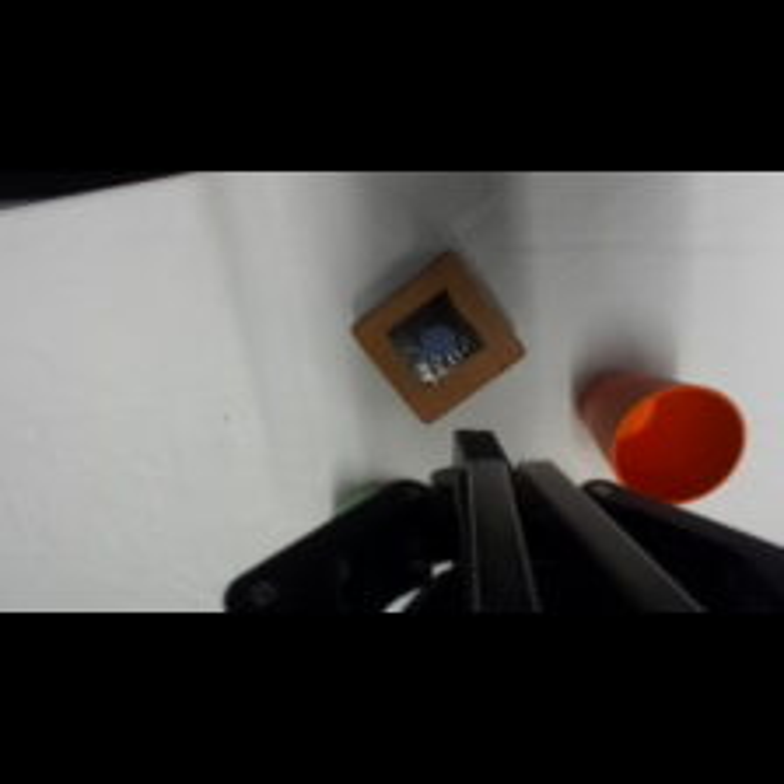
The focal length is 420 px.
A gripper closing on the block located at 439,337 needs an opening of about 9 centimetres.
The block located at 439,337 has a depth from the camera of 29 centimetres.
